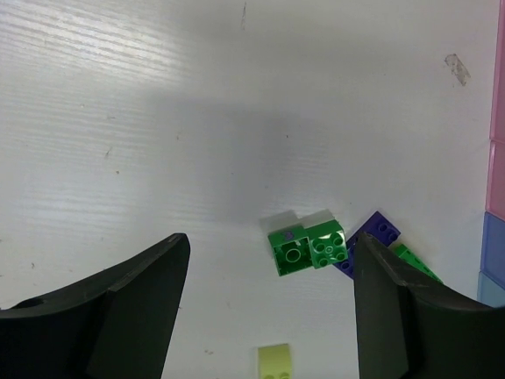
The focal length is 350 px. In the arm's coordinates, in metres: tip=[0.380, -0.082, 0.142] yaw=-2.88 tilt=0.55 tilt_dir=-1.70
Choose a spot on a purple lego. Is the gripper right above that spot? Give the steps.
Purple lego: pixel (376, 225)
Going straight down, the gripper lands at: (227, 166)
Error right in the image ≈ 0.129 m
Error up in the image ≈ -0.058 m
Image right, in the arm's axes = (cos(yaw), sin(yaw)) = (cos(-2.88), sin(-2.88)) = (-0.966, -0.259)
Image up, in the arm's axes = (-sin(yaw), cos(yaw)) = (0.259, -0.966)
Move = error right · image right + error up · image up = 0.129 · (-0.966, -0.259) + (-0.058) · (0.259, -0.966) = (-0.140, 0.023) m
Goal = tip + move = (0.380, -0.082) + (-0.140, 0.023) = (0.240, -0.059) m
Distance to move = √((-0.140)² + 0.023²) = 0.142 m
Lined up (within 0.02 m)? 0.142 ≥ 0.02, so no
